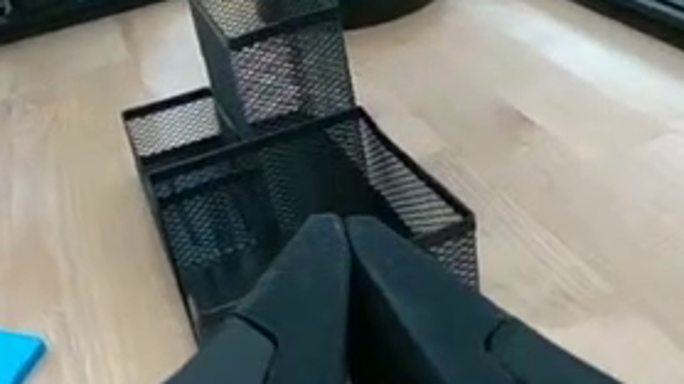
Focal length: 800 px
In camera coordinates, point (x=604, y=360) has a depth of 30 centimeters.
Measured point to point, point (x=604, y=360) and point (x=225, y=121) are 22 centimeters apart.
In this photo, of point (x=168, y=247) and point (x=225, y=121), the one closer to the camera is point (x=168, y=247).
Of the pair point (x=449, y=249) and point (x=55, y=321), the one farther out is point (x=55, y=321).
The distance of point (x=168, y=247) from point (x=594, y=148) is about 21 centimeters.
Measured from the camera, point (x=33, y=259) is 39 centimeters away.
Along the camera's viewing axis, point (x=594, y=148) is 41 centimeters out.
